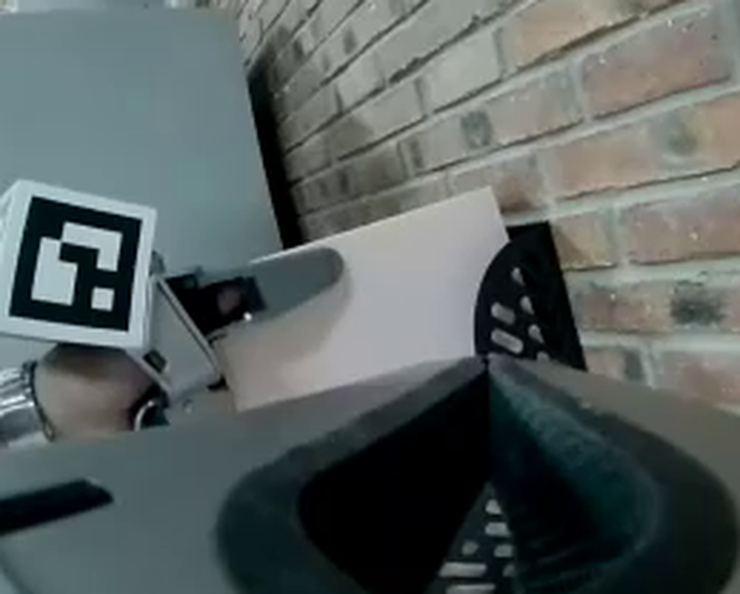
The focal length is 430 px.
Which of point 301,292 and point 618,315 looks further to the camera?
point 618,315

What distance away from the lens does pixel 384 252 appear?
0.297 metres

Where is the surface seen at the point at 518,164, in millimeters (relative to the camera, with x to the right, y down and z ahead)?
(126, -111, 342)

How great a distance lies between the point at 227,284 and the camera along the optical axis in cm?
24.0

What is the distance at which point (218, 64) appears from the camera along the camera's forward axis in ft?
2.107

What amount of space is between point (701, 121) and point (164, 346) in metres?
0.338

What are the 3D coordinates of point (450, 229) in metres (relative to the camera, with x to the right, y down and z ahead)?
(0.058, -0.048, 0.316)

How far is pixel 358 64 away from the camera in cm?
49.5

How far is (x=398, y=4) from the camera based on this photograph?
392 millimetres

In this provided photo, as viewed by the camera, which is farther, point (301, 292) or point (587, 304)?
point (587, 304)

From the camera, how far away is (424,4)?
36.5 centimetres

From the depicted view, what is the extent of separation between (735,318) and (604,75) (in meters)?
0.198

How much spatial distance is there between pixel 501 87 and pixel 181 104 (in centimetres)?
52.2

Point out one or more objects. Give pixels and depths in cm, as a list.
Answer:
- folder (352, 278): 29.0 cm
- holder (524, 292): 32.6 cm

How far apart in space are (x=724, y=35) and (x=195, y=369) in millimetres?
357

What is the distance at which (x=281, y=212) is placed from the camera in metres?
0.891

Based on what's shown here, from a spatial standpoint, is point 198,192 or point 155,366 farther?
point 198,192

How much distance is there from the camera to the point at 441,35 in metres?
0.358
